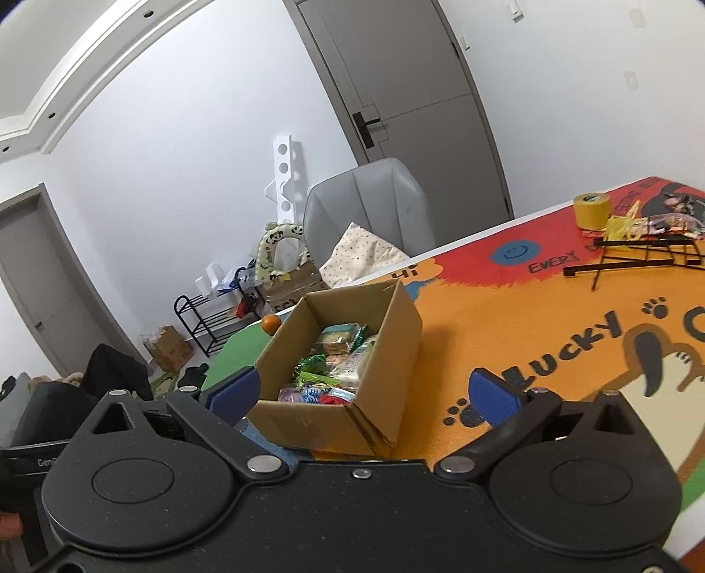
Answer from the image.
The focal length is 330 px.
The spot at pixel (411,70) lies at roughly 1.67 m from the camera.
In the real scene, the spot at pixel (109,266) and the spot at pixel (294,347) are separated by 2.69 m, point to point.
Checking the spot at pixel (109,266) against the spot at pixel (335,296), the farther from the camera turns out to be the spot at pixel (109,266).
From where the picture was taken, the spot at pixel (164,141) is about 1.80 m away.
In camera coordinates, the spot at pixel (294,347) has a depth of 0.45 m.
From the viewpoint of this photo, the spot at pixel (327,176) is 1.99 m away.
